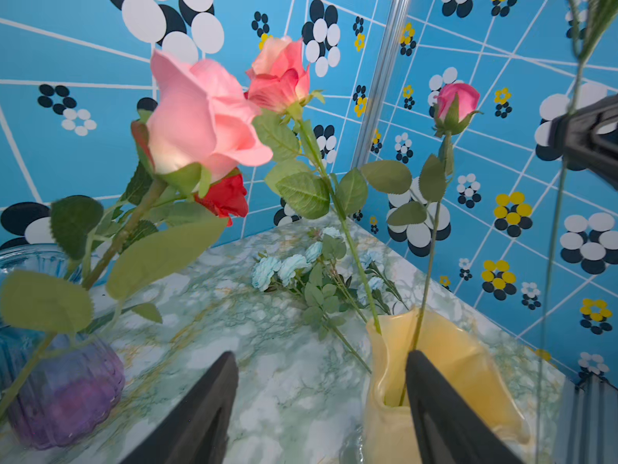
(1) Pushing the blue-to-purple vase leftward: does that bring it nearer the image centre?
Solution: No.
(2) Working up from the photo's lower edge, would the blue-to-purple vase be met sooner than the red rose at pixel (225, 202)?
Solution: Yes.
(3) If the pink rosebud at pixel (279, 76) slid into the blue-to-purple vase, which way would the blue-to-purple vase get knocked from the camera's view, left or right?
Solution: Left.
